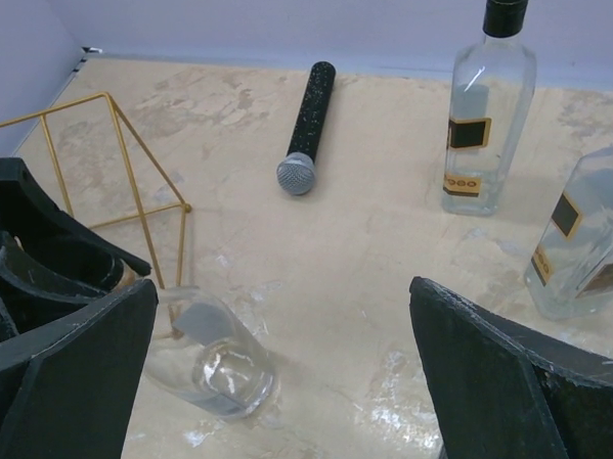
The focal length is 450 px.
the surface at 249,233 z-depth: 58.6 centimeters
the surface at 213,210 ↔ the surface at 477,110 distance: 36.3 centimeters
estimated depth of the surface at 535,31: 59.8 centimeters
closest between the surface at 477,110 and the surface at 213,210: The surface at 477,110
the surface at 579,272 depth (from camera): 37.5 centimeters
the surface at 461,430 depth: 9.8 centimeters
